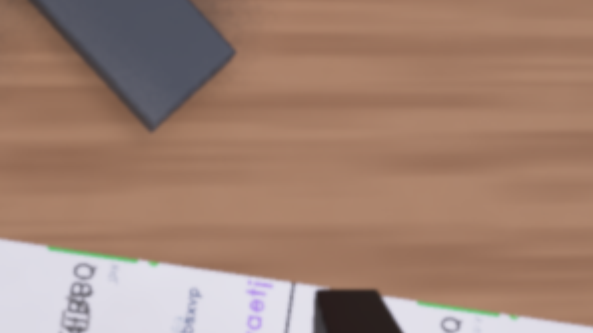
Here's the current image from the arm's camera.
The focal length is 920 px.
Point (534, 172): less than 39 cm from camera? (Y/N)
Y

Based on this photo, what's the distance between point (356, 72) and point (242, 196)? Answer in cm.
about 4.1 cm

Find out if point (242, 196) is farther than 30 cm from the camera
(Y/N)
N

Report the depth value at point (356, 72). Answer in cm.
about 22.6 cm

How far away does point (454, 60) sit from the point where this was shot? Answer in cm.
about 23.1 cm

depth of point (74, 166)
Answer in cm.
about 21.1 cm

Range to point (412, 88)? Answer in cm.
about 22.9 cm

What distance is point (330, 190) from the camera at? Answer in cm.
about 22.3 cm

